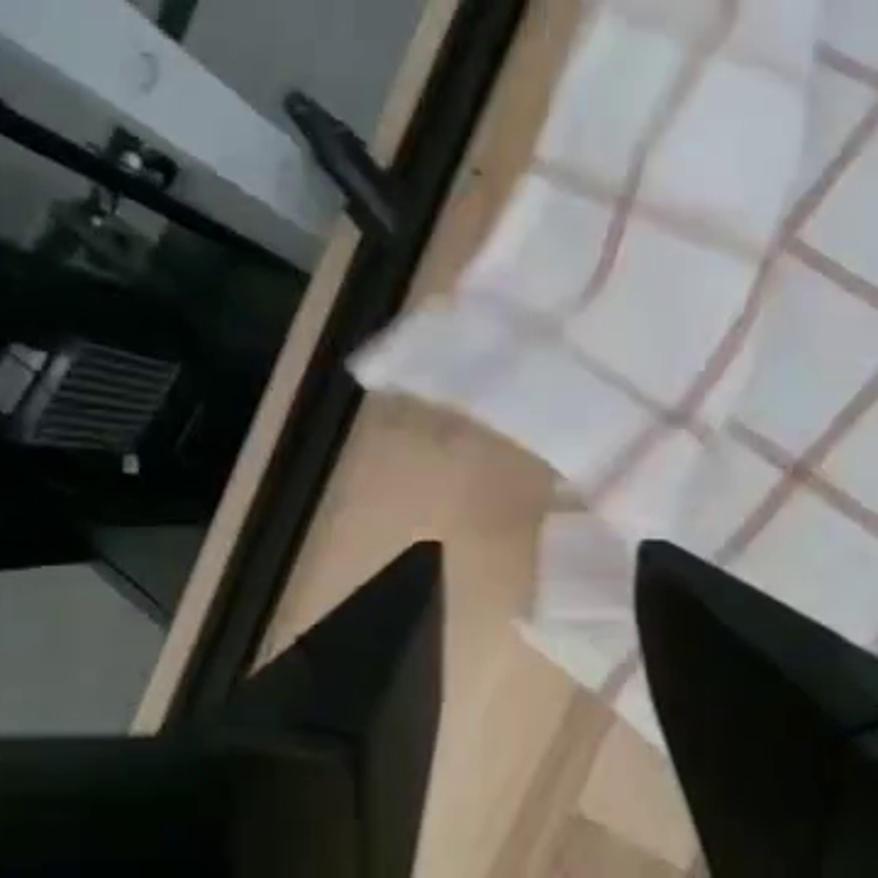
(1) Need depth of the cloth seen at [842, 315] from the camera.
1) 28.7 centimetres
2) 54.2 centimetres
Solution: 1)
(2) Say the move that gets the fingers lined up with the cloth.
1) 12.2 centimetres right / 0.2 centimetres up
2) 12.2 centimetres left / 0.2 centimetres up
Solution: 1)
